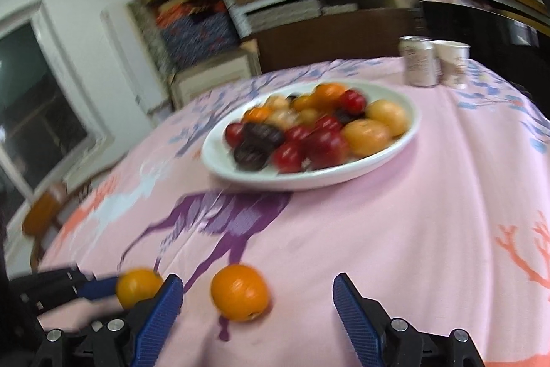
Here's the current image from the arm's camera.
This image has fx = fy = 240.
Input: Filling the blank in 'the orange fruit @ (239,291) is to the ___ of the red tomato @ (352,102)', which word makes it true, left or right?
Output: left
Input: If a scanner read this picture from top to bottom, which of the drink can @ (416,49) or the orange fruit @ (239,291) would get scanned first?
Output: the drink can
Input: Advising a photographer using on-camera flash on two matching objects: which risks being underexposed, the orange fruit @ (239,291) or the drink can @ (416,49)?
Output: the drink can
Input: Subtracting the camera distance of the orange fruit @ (239,291) from that of the red tomato @ (352,102), is the result positive or negative?
Output: positive
Input: A pointer held at the orange fruit @ (239,291) should indicate the drink can @ (416,49). Which way in the image does it aim horizontally, right or left?
Output: right
